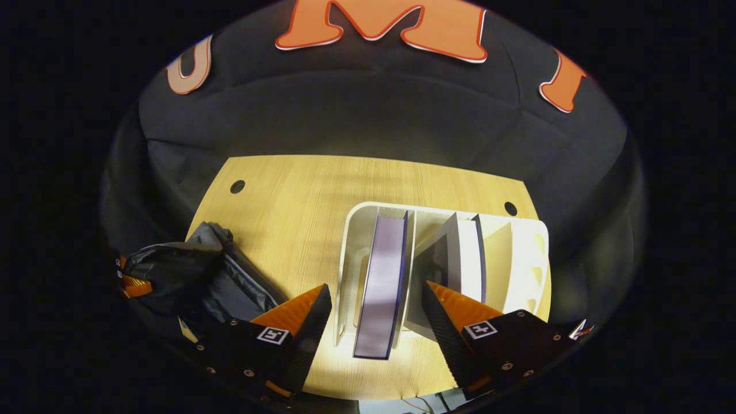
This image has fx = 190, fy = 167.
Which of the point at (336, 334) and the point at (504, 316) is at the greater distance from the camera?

The point at (336, 334)

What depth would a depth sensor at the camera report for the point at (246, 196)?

442 millimeters

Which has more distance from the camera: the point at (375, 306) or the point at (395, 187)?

The point at (395, 187)

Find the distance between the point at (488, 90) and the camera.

230 millimeters

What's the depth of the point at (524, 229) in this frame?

225 millimeters

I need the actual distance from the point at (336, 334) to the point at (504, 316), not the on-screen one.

193 millimeters

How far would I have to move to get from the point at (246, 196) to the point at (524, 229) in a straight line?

645 millimeters

